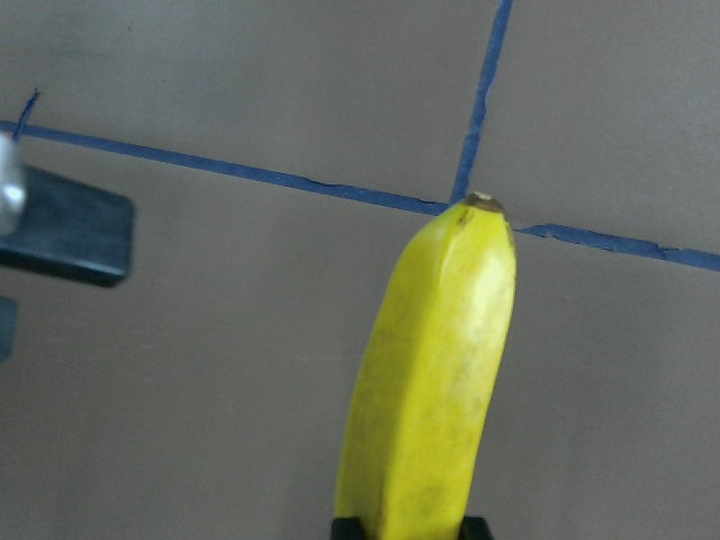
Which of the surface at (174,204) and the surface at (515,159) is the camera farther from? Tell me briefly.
the surface at (174,204)
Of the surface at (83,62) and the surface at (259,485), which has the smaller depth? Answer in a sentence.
The surface at (259,485) is closer to the camera.
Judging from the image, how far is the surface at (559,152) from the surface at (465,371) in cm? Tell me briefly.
Looks like 26.7 centimetres.
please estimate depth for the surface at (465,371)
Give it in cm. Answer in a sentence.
It's roughly 12.1 centimetres from the lens.
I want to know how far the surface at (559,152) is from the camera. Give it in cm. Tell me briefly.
Somewhere near 34.4 centimetres.
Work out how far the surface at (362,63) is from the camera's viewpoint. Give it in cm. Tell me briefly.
39.7 centimetres or so.
